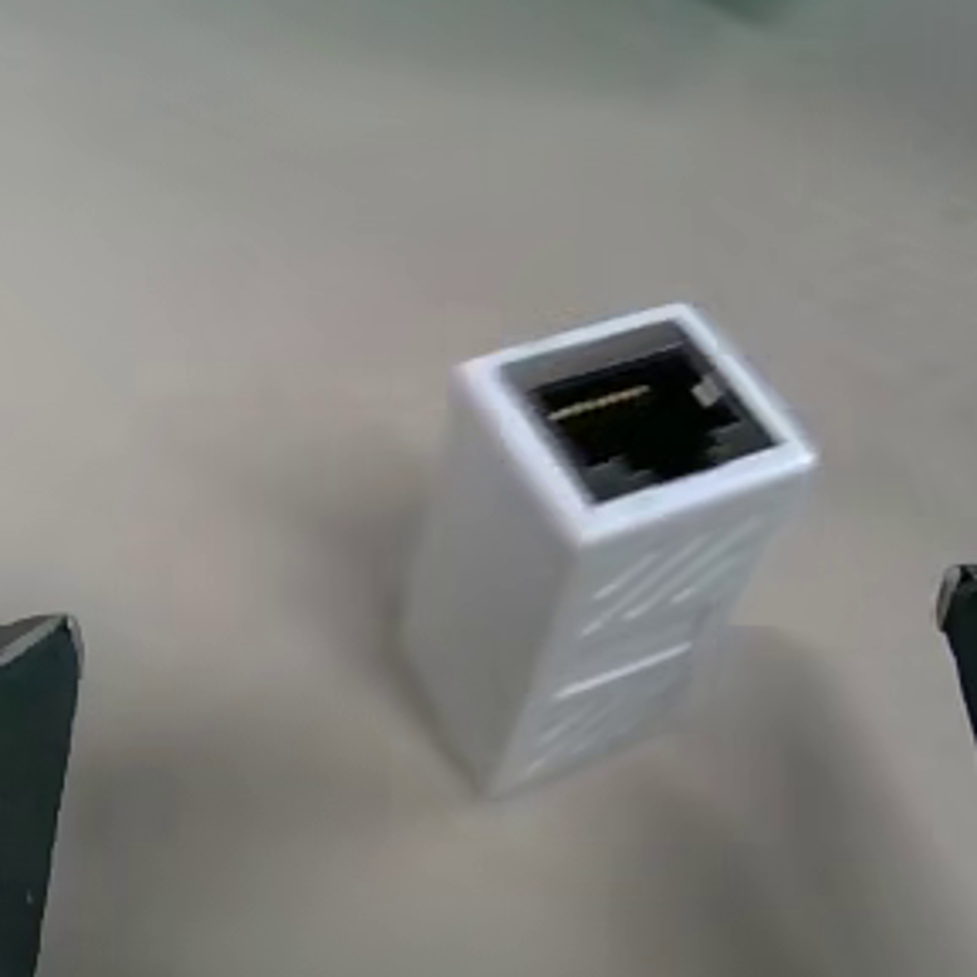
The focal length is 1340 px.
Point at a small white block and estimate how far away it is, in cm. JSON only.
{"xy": [620, 478], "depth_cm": 9.3}
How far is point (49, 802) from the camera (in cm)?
9.3
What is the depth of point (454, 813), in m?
0.108
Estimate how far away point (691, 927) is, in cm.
10.3
